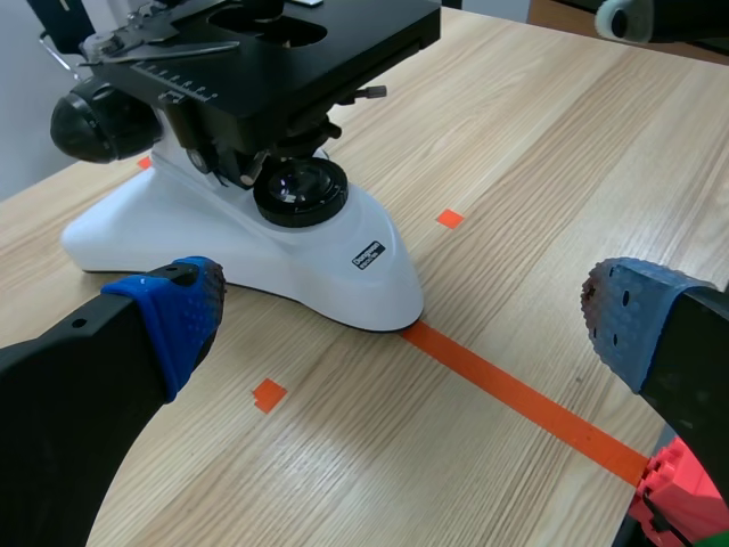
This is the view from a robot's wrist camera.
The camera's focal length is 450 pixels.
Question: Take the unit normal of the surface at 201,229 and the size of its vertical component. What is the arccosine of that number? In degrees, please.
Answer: 23

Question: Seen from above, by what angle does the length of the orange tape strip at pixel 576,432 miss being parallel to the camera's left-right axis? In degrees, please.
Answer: 40

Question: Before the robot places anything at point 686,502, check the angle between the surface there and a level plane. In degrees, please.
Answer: 78

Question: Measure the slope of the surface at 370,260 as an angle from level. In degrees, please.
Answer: 20

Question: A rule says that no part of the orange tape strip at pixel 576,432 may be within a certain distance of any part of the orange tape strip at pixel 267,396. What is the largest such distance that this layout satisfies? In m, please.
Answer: 0.091

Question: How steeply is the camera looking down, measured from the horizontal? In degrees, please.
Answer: 49

